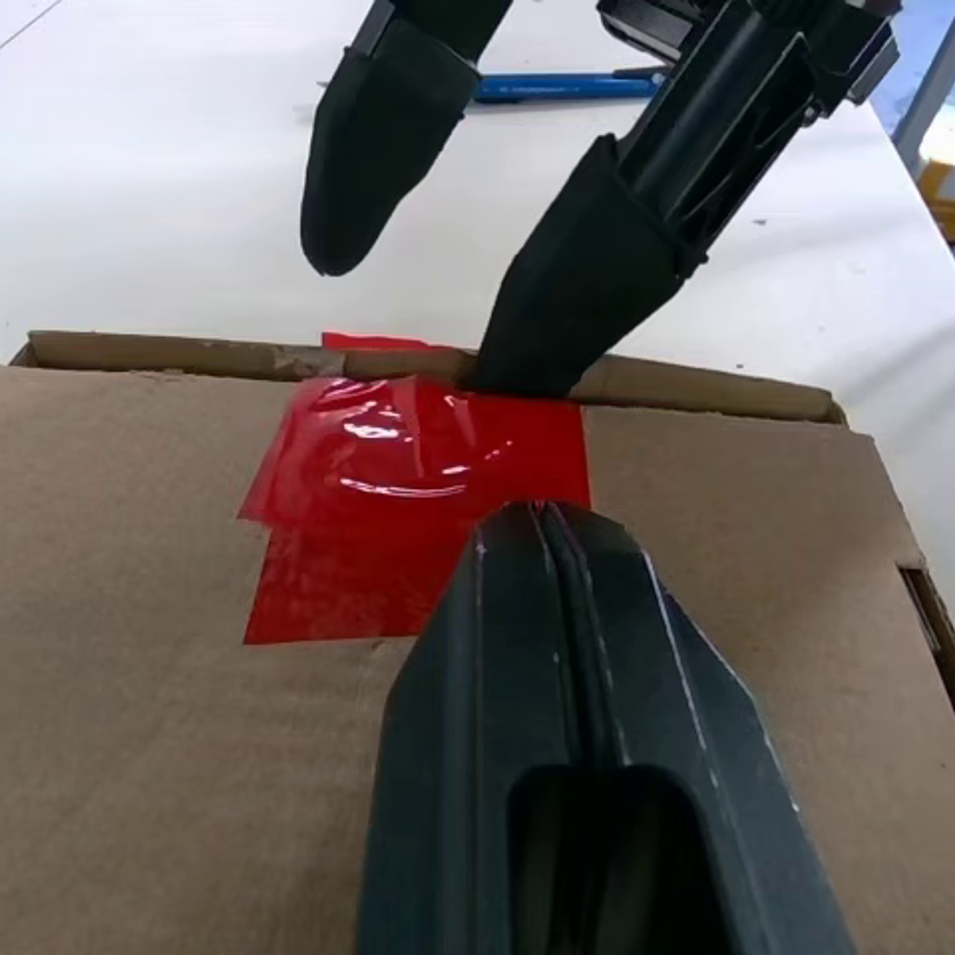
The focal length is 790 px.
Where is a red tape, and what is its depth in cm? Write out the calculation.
Location: (414, 506)
Endpoints: (239, 514), (589, 497)
Span in pixels = sqrt((589 - 239)**2 + (514 - 497)**2) = 350 px
True span ~ 4.9 cm
Distance from the camera = focal length * true span / span in pixels = 790 * 4.9 / 350 = 11.1 cm
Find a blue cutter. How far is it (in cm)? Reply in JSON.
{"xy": [570, 84], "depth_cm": 33.8}
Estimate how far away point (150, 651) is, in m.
0.092
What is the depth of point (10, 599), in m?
0.095
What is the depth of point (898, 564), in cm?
10.8
